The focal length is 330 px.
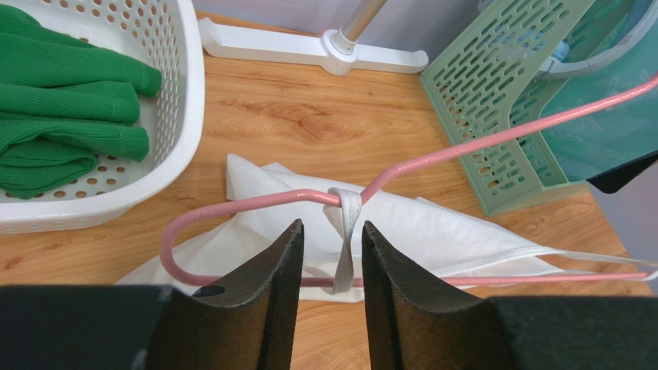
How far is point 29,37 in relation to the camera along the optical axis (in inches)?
9.08

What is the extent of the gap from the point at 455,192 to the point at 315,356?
304 millimetres

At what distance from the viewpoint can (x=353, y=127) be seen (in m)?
0.425

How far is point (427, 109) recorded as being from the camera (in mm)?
534

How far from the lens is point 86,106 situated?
21.0cm

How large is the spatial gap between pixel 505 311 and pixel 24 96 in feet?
0.858

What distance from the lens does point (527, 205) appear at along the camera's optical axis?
1.723 ft

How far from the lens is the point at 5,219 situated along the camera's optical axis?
14.7 cm

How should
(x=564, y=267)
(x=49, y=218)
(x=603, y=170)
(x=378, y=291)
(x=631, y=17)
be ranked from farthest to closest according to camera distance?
(x=564, y=267) > (x=603, y=170) > (x=631, y=17) > (x=49, y=218) > (x=378, y=291)

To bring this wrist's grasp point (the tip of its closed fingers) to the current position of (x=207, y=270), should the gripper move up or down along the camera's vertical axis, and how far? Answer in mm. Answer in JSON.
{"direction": "down", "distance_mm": 43}

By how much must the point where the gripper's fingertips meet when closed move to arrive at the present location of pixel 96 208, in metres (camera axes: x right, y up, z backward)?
(-0.118, 0.009, -0.016)

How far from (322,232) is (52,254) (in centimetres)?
19.5

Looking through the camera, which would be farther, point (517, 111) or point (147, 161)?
point (517, 111)

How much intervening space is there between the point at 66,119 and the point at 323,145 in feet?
0.779

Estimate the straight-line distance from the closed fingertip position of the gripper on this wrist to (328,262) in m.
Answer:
0.145

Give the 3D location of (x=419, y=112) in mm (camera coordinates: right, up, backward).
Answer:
(134, 117, -517)

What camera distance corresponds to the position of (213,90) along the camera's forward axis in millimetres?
342

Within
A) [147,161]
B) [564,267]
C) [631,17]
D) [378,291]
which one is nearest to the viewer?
[378,291]

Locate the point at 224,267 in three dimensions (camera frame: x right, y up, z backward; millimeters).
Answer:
(-86, -62, -261)

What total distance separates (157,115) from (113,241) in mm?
108

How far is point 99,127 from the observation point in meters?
0.204

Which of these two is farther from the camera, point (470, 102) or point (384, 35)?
point (384, 35)

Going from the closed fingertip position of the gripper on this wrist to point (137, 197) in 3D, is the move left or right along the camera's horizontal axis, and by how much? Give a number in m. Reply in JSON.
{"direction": "left", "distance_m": 0.104}

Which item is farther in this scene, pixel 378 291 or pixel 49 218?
pixel 49 218

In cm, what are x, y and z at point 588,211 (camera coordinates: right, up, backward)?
(52.0, -4.9, -67.4)

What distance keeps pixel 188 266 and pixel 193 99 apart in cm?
12.2

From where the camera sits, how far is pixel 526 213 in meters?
0.547
